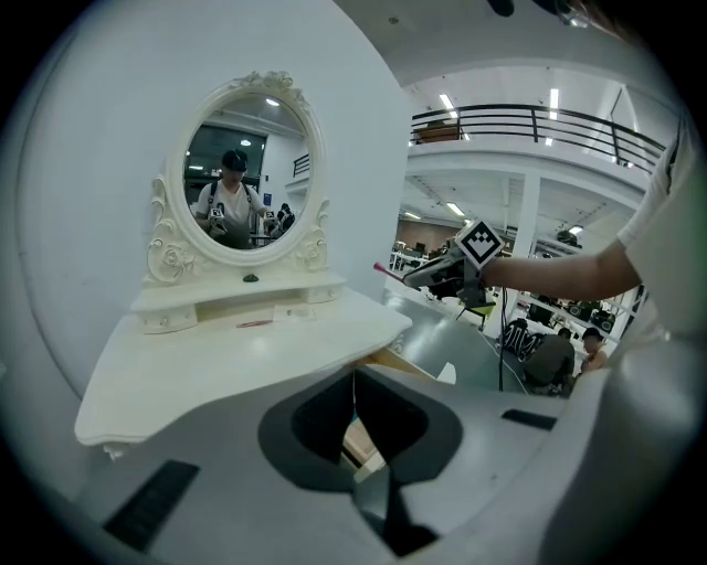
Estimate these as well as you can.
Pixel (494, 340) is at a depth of 6.4 ft.
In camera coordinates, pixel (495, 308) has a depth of 6.5 ft.
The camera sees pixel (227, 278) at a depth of 1.6 ft.
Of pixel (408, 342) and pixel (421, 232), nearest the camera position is pixel (408, 342).
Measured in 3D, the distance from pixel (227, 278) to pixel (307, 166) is 1.7 ft.
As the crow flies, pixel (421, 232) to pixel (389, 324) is 17.1 ft.
